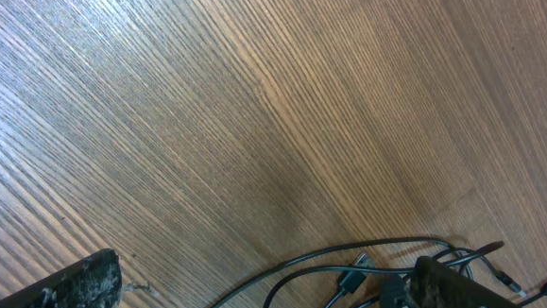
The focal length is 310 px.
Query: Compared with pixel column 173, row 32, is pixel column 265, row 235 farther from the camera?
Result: Yes.
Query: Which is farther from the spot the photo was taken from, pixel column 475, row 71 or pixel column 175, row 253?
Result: Pixel column 475, row 71.
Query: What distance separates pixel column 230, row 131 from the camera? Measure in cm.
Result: 18.3 centimetres.
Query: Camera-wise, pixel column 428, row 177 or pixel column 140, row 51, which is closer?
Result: Pixel column 140, row 51.
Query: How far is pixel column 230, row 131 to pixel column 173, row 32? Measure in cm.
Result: 6.2 centimetres.
